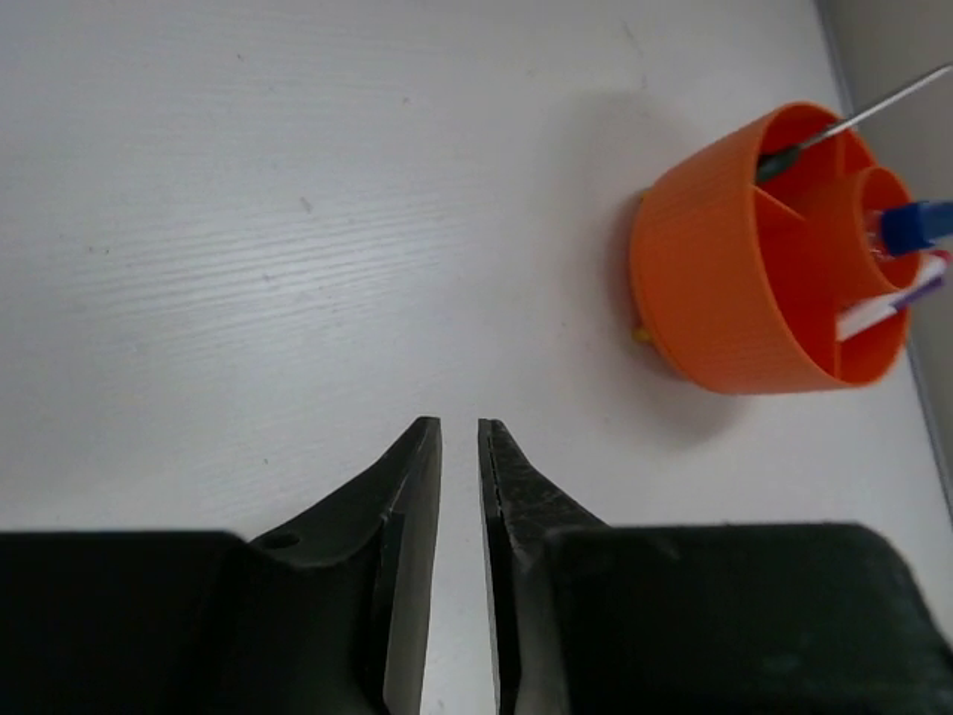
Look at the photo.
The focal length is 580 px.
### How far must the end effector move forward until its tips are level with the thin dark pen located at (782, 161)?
0.175 meters.

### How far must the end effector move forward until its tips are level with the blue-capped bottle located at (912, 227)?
0.130 meters.

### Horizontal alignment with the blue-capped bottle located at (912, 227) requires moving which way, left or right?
Right.

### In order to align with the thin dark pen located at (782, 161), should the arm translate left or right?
Right.

